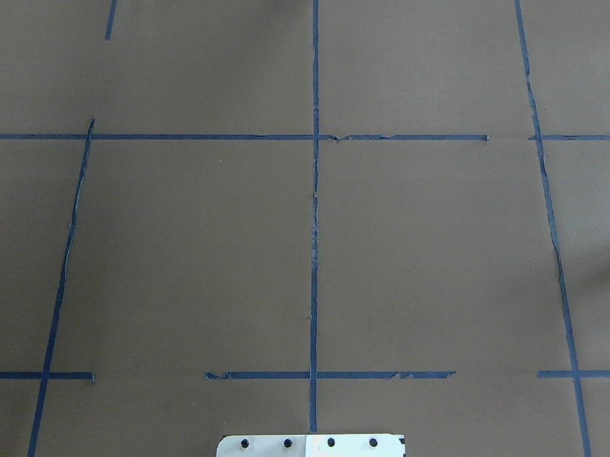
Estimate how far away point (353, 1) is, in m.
1.01
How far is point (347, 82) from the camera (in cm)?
94.0
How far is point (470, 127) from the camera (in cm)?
90.4
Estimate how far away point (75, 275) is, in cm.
80.7
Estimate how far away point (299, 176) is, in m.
0.87
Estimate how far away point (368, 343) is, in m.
0.77
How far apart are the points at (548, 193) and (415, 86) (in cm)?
30.3
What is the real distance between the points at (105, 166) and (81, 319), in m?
0.26
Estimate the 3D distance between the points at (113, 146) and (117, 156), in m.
0.02
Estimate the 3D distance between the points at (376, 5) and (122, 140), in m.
0.55
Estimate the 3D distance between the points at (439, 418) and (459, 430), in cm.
3.2
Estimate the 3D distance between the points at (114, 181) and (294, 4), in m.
0.48
